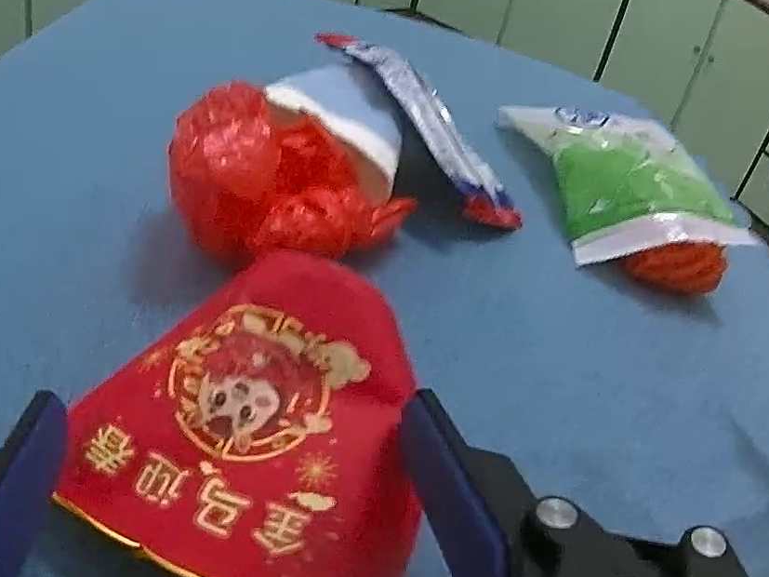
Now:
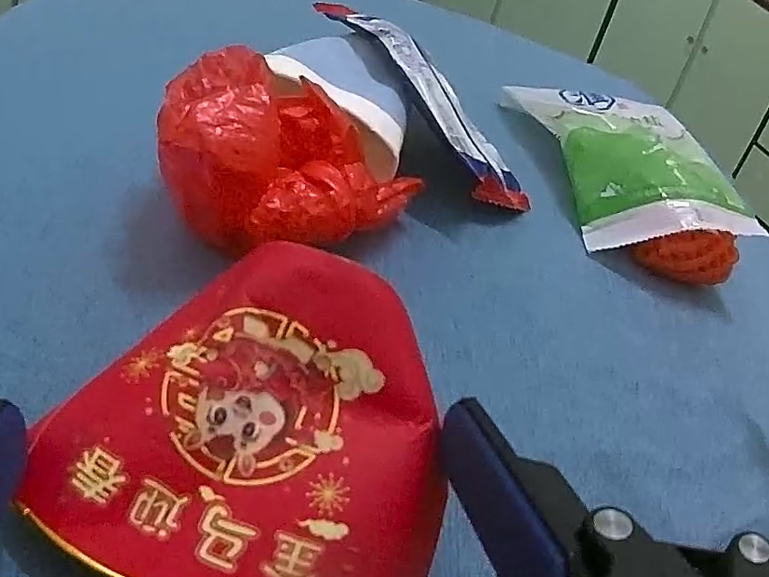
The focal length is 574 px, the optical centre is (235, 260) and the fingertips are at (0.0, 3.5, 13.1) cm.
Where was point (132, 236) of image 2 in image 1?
[146, 256]
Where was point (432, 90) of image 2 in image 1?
[427, 116]
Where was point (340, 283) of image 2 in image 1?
[331, 286]
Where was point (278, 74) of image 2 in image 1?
[279, 107]
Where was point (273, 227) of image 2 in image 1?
[274, 247]
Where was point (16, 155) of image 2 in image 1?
[37, 182]
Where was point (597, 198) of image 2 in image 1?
[586, 214]
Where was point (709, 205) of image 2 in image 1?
[696, 217]
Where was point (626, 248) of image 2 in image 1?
[615, 261]
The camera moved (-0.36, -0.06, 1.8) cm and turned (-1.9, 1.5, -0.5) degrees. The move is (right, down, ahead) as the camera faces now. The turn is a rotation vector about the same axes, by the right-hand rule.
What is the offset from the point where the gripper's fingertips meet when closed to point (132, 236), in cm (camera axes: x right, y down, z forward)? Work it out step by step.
Same point in image 1: (146, 256)
Lens distortion: small
Without the rotation = (146, 256) rotated by (1.9, -1.5, 0.5) degrees = (131, 236)
Disparity in x = 131 - 132 = -1 px, too small to triangulate
Depth by eye ≈ 19.2 cm
Right of the camera = (x - centre x) · depth / focal length = (132 - 235) · 19.2 / 574 = -3.4 cm
Down from the camera = (y - centre y) · depth / focal length = (236 - 260) · 19.2 / 574 = -0.8 cm
From the fingertips = (right, down, depth) - fingertips = (-3.4, -0.8, 19.2) - (0.0, 3.5, 13.1) = (-3.4, -4.3, 6.1) cm
Between the fingers? no
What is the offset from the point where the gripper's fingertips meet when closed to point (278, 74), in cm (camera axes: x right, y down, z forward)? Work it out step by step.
Same point in image 1: (279, 107)
Lens distortion: small
Without the rotation = (279, 107) rotated by (1.9, -1.5, 0.5) degrees = (266, 87)
Disparity in y = 87 - 74 = 13 px
Pixels from centre = 87 - 260 = -173 px
Depth = (focal length · move down - pixels from centre · move ahead) / disparity = (574 · (-0.06) - (-173) · 1.8) / 13 = (-34.44 - (-311.4)) / 13 = 276.96 / 13 = 21.3 cm
Right of the camera ≈ 1.7 cm
Down from the camera ≈ -7.1 cm
From the fingertips = (right, down, depth) - fingertips = (1.7, -7.1, 21.3) - (0.0, 3.5, 13.1) = (1.7, -10.6, 8.2) cm
Between the fingers? no
